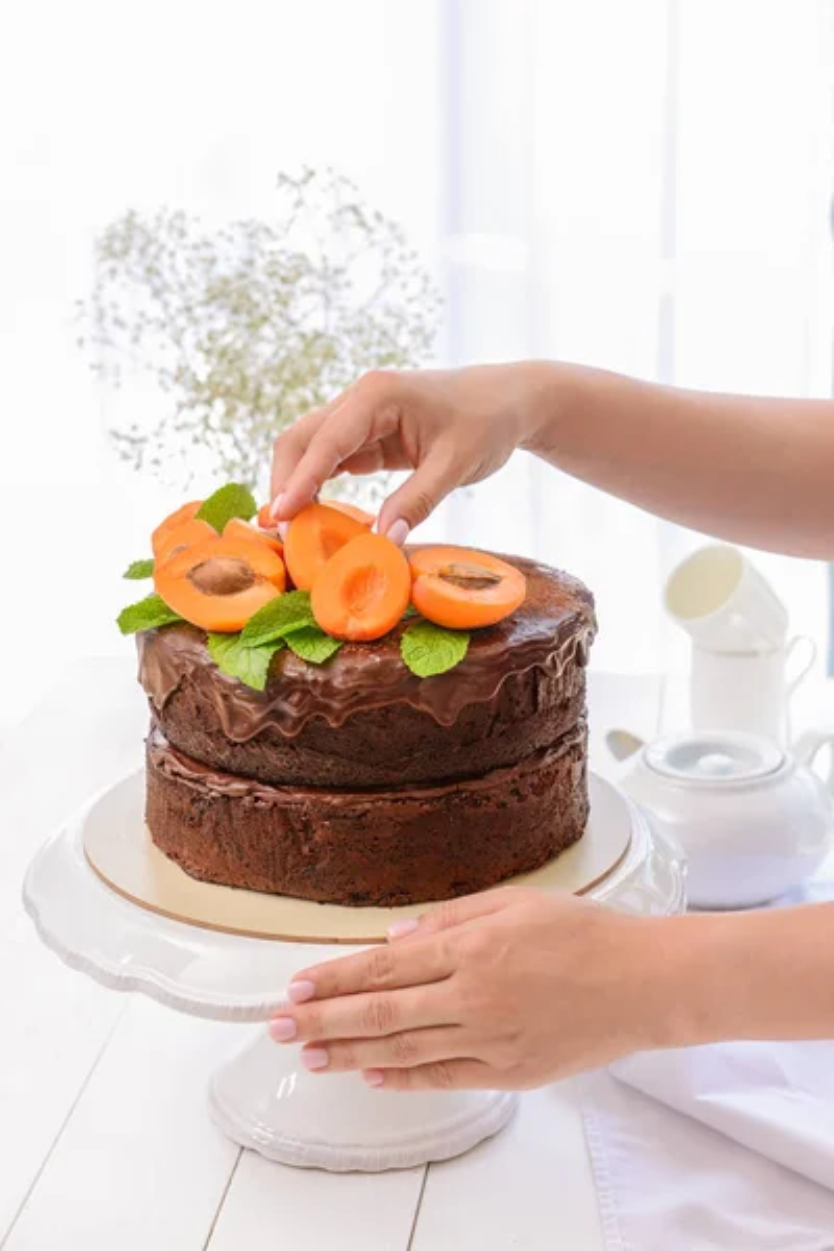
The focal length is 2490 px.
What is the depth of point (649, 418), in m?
1.25
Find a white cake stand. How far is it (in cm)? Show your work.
Position in the image: (261, 980)
Endpoints: (42, 937), (674, 912)
Size in pixels = sqrt((674 - 42)**2 + (937 - 912)**2) = 632 px
Real size ~ 28.7 cm
Depth = focal length * real size / size in pixels = 2490 * 28.7 / 632 = 113.1 cm
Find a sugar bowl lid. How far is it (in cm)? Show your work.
Position in the image: (714, 757)
Endpoints: (645, 757), (785, 757)
Size in pixels = 785 - 645 = 140 px
Real size ~ 7.4 cm
Depth = focal length * real size / size in pixels = 2490 * 7.4 / 140 = 131.6 cm
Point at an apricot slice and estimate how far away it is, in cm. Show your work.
Position in the image: (219, 582)
Endpoints: (157, 591), (284, 574)
Size in pixels = sqrt((284 - 157)**2 + (591 - 574)**2) = 128 px
Real size ~ 5.7 cm
Depth = focal length * real size / size in pixels = 2490 * 5.7 / 128 = 110.9 cm
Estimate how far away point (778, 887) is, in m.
1.30
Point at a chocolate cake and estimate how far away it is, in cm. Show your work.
Position in the image: (376, 759)
Endpoints: (151, 793), (584, 730)
Size in pixels = sqrt((584 - 151)**2 + (793 - 730)**2) = 438 px
Real size ~ 19.5 cm
Depth = focal length * real size / size in pixels = 2490 * 19.5 / 438 = 110.9 cm
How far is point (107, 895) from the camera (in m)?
1.12
